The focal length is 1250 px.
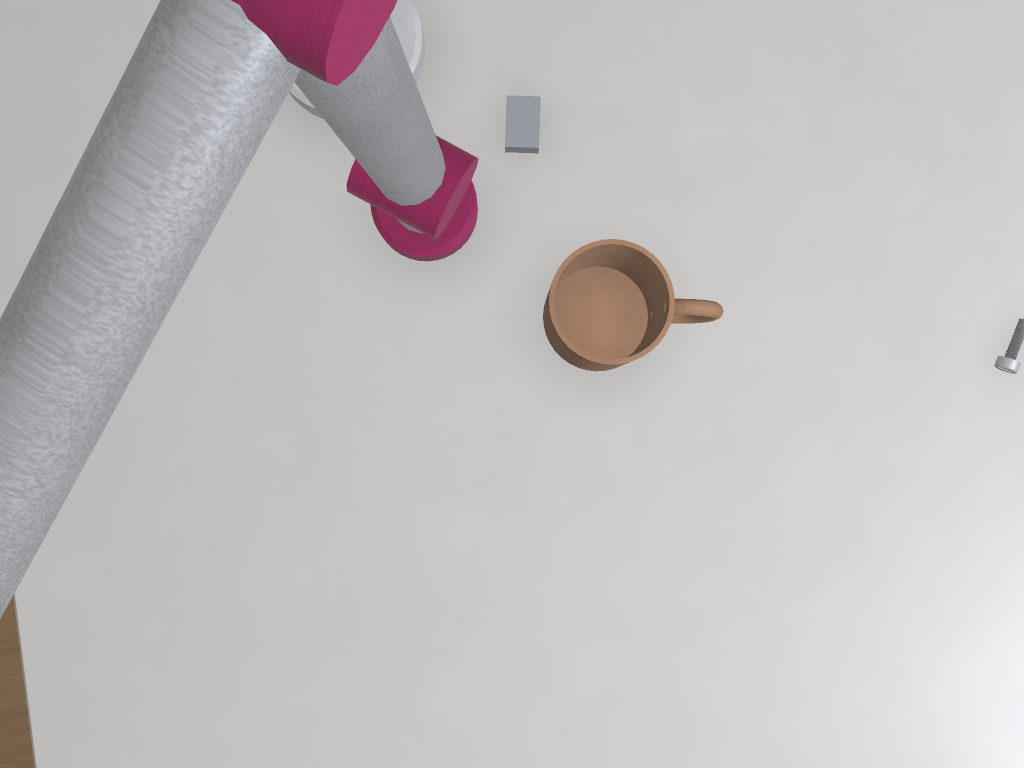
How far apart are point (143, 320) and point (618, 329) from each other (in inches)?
20.30

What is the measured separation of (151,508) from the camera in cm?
83.6

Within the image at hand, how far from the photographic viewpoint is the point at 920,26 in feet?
2.78

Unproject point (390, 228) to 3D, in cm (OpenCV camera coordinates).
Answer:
(-7.9, -10.1, 80.6)

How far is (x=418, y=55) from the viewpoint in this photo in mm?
813

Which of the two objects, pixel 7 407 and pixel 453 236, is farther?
pixel 453 236

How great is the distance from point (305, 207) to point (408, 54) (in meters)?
0.12

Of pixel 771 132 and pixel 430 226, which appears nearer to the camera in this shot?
pixel 430 226

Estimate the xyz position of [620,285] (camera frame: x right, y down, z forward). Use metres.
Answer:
(0.073, -0.066, 0.837)

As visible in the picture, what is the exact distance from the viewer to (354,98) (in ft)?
1.41

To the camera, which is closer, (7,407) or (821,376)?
(7,407)

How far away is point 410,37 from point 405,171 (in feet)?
0.83

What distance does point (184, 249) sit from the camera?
1.137 feet

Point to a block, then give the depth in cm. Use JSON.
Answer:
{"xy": [522, 124], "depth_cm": 82.6}

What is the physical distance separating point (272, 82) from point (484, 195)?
0.52m

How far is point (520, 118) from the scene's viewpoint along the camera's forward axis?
2.711 ft

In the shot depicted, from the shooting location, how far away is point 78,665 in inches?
32.81

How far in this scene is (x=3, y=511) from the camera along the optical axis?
1.196ft
